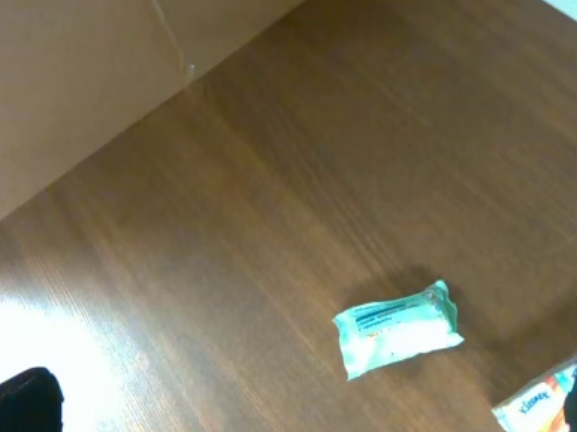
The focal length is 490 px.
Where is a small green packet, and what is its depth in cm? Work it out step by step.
Pixel: (393, 331)
Opposite edges: (341, 346), (456, 309)
Size in pixels = √((456 − 341)² + (346 − 309)²) = 121 px
True size ≈ 11.5 cm
Distance from the camera = focal length × true size ÷ size in pixels = 490 × 11.5 ÷ 121 = 46.6 cm
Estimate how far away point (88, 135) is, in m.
0.60
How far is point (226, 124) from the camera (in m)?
0.61
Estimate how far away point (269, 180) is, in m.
0.58
